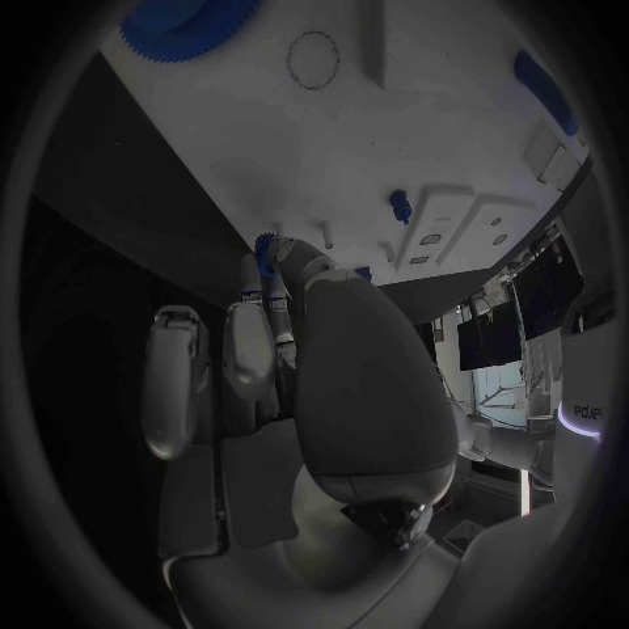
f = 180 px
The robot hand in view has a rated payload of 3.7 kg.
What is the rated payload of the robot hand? The robot hand's rated payload is 3.7 kg.
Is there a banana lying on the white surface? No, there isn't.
For the small blue peg at (399, 205) and the white task board at (341, 146), which is farther from the camera? Reply in plain English. Checking the small blue peg at (399, 205) against the white task board at (341, 146), the farther from the camera turns out to be the small blue peg.
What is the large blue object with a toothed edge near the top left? A gear
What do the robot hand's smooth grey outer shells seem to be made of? They seem to be made of hard plastic.
